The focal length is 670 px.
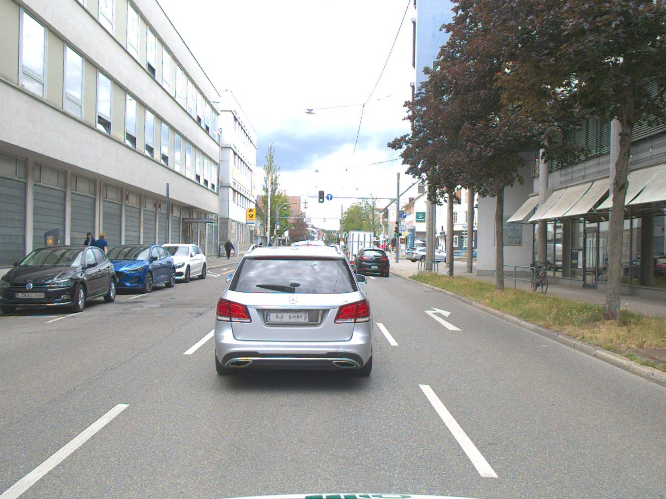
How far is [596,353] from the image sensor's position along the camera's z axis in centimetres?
1040

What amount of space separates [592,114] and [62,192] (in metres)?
18.4

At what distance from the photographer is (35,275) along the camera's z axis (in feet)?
47.3

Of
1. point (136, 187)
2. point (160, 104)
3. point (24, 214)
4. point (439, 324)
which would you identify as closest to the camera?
point (439, 324)

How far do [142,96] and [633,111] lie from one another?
24.4 metres

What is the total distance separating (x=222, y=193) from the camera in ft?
208

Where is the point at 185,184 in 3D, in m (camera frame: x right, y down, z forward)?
(-9.37, -3.98, 42.54)

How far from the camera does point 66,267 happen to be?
593 inches

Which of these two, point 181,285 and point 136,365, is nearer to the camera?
point 136,365

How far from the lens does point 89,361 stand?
8.60 metres

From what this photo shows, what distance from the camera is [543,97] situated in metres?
17.0

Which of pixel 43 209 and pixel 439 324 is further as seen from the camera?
pixel 43 209

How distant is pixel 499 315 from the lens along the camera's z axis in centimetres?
1607

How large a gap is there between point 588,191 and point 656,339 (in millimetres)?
15631

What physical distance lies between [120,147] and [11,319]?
16.1 meters

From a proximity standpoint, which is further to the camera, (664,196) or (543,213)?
(543,213)

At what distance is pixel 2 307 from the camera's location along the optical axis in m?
14.4

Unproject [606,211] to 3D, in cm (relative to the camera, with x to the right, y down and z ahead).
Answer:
(939, -124, 2323)

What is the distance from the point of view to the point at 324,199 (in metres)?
60.5

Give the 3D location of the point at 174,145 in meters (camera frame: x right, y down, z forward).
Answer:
(-9.46, -5.93, 40.00)

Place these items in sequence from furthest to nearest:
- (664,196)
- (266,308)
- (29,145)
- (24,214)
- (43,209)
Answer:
(43,209)
(24,214)
(29,145)
(664,196)
(266,308)

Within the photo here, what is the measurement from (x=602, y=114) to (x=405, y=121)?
1501 cm

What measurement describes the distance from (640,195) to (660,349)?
11.3 metres
